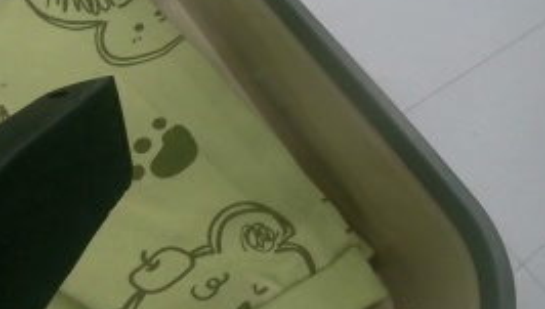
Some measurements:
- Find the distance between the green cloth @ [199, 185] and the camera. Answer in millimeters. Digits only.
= 183
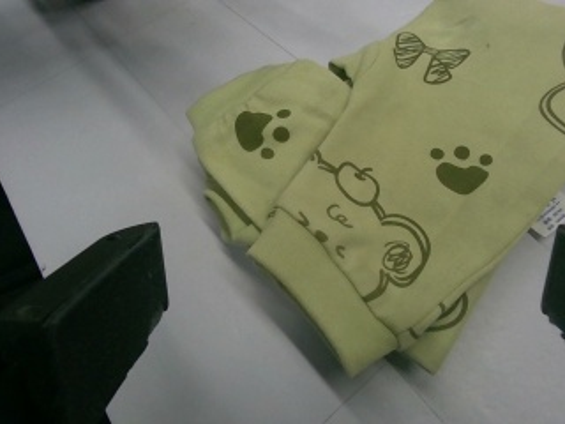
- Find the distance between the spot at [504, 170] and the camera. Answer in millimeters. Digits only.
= 166
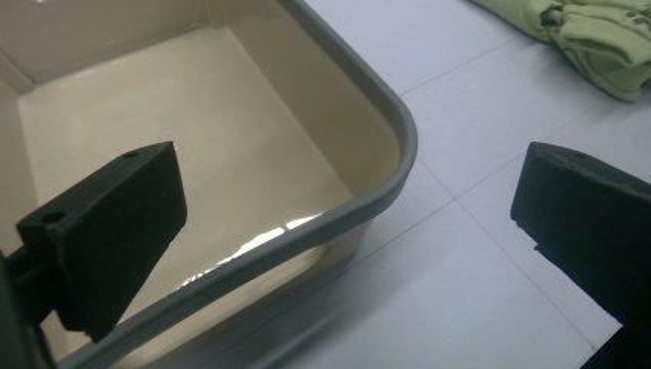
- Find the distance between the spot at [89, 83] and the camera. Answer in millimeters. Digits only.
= 259
